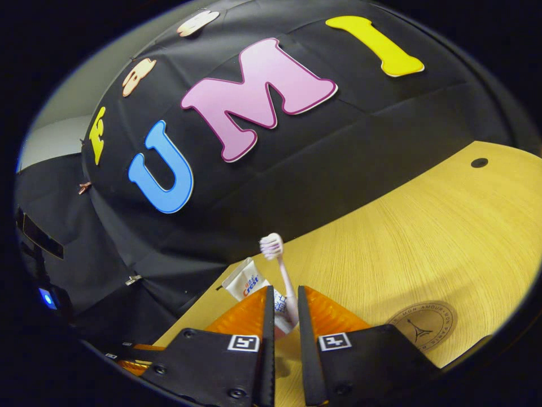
**What distance separates the desktop at x=422, y=237 from the camera?**
Depth: 19.2 cm.

**Checking: how far is point x=213, y=94 from my camera right now?**
I'd say 40.1 cm.

**Find the depth of the toothbrush at x=272, y=247.**
I'd estimate 15.1 cm.

**how far away is point x=213, y=215 from the camera in this shot**
Roughly 58.4 cm from the viewpoint.

**Checking: how far is point x=317, y=115 from my camera right now?**
That's 38.0 cm.

**So how far away from us is point x=291, y=158 in this picture?**
Depth: 44.5 cm.

